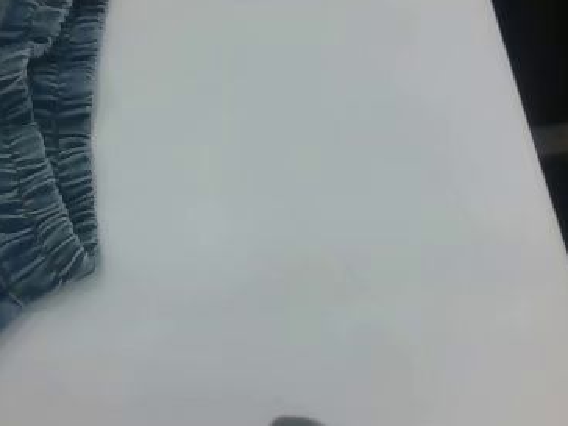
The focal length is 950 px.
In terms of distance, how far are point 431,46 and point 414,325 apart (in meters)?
0.18

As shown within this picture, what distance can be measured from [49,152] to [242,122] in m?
0.11

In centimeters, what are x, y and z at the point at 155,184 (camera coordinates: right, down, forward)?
(-6.7, -1.5, 49.5)

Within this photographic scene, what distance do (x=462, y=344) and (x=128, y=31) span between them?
264 mm

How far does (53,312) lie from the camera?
450 mm

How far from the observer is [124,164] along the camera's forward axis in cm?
50.1

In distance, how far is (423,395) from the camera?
434 mm

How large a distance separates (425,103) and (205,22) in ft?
0.45

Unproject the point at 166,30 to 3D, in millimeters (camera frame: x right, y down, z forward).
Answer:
(-69, -108, 557)

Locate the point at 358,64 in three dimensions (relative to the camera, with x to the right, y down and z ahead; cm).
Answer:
(4.2, -8.4, 54.6)

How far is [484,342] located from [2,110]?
27.1cm

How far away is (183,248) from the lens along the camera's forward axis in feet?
1.55

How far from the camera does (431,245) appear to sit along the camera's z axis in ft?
1.57

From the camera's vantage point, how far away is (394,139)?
0.52 metres

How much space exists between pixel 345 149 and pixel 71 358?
0.18 m

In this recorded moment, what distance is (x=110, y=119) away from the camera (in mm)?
518

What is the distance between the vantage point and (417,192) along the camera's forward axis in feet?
1.63

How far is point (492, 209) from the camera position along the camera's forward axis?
492 mm
